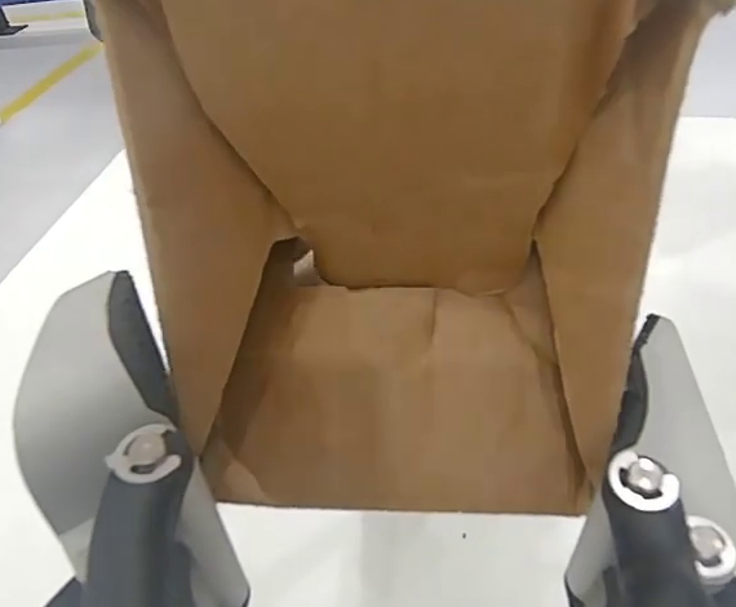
**Question:** How far is the spot at pixel 242,113 from me, looking through this camera (centimetres)? Just the number.
**Answer:** 8.8

**Question:** How far is the spot at pixel 539,393 from me, looking through this camera (centimetres)? Just the number.
**Answer:** 10.1

**Question:** How far is the spot at pixel 63,572 from me, looking through this camera (centimetres)? Just the number.
**Answer:** 27.5

**Question:** How far is the spot at pixel 635,453 from me, looking through this camera (centimetres)? Just the number.
**Answer:** 8.6

**Question:** How far is the spot at pixel 332,3 from me, looking through this camera (centimetres)? Just the number.
**Answer:** 7.7

